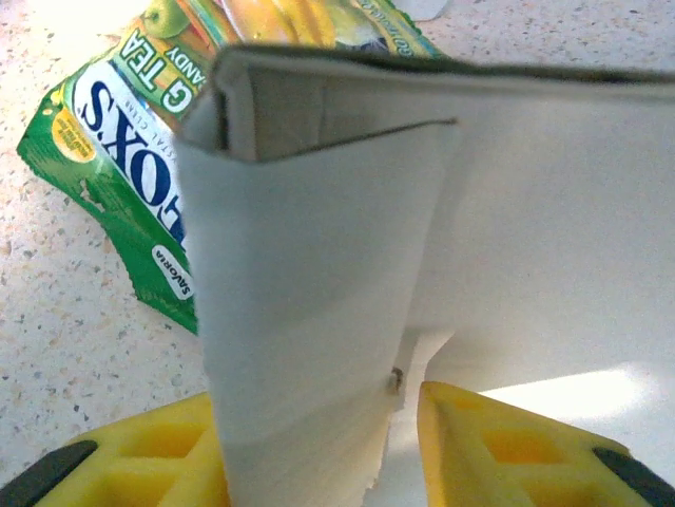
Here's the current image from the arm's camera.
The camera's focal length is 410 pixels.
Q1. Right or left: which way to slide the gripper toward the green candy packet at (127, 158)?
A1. left

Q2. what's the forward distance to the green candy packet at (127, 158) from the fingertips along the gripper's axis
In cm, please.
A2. approximately 8.5 centimetres

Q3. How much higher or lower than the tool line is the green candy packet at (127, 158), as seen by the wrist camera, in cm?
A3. up: 3.4 centimetres

